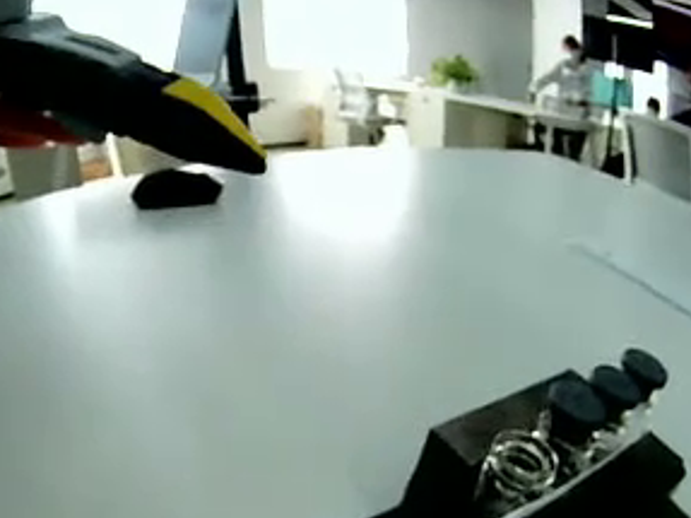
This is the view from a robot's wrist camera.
Question: Estimate the camera's range to the spot at 412,22. Reply in plain English.
Answer: About 5.10 m from the camera.

Question: the spot at 285,203 or the spot at 591,150 nearer to camera
Reply in plain English.
Answer: I'd say the spot at 285,203.

Question: distance camera the spot at 179,256
Reply in plain English.
Answer: Its depth is about 0.38 m.

Question: For the log: distance between the spot at 381,362 and the spot at 256,32? Reply in plain English.
Answer: Best guess: 4.68 m.

Question: Measure the spot at 388,99 to the spot at 179,256, straight line. Reply in plain English.
Answer: Best guess: 4.44 m.

Question: Compare the depth of the spot at 256,32 and the spot at 381,362; which is closer to the camera? Reply in plain English.
Answer: It looks like the spot at 381,362 is nearer.

Question: Tell me the distance from the camera to the spot at 388,99. Reply in plain English.
Answer: That's 4.54 m.

Question: What's the as-the-crow-flies distance from the spot at 412,22 to the spot at 591,150? Reply in plain English.
Answer: approx 2.24 m

